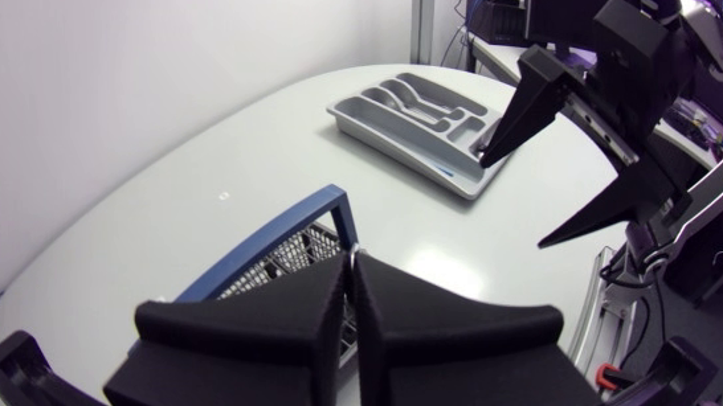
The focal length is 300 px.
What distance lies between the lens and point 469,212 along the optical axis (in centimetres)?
48.4

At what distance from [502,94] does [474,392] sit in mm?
913

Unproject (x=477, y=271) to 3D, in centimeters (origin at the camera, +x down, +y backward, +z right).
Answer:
(10.2, -40.8, 16.9)

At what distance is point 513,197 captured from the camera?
501 millimetres

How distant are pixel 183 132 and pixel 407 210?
589 mm

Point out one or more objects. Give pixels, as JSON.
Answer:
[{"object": "grey drawer tray", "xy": [417, 117]}, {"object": "basket", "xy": [285, 253]}]

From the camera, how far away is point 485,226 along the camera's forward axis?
0.46 meters

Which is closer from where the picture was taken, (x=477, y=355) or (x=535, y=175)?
(x=477, y=355)

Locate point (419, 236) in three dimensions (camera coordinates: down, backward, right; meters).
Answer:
(0.052, -0.457, 0.089)

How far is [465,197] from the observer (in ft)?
1.56

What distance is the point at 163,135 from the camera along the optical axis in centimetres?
61.6

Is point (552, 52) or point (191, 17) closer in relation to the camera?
point (191, 17)

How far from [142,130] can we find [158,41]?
21.5 cm

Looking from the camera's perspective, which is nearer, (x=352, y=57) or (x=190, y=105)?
(x=190, y=105)

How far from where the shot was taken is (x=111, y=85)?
445 mm

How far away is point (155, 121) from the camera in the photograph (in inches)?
22.89

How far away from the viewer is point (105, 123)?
18.59 inches

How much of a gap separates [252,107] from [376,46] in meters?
0.60
